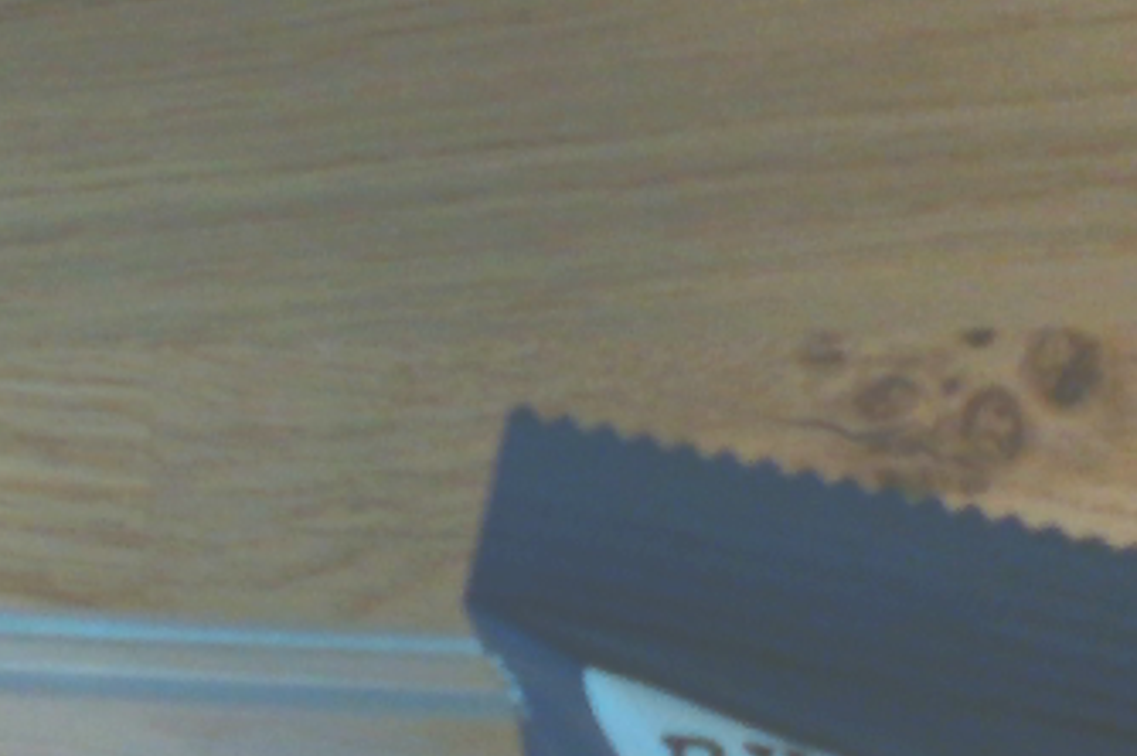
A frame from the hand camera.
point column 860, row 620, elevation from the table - 8.7 centimetres
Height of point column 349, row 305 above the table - 0.0 centimetres
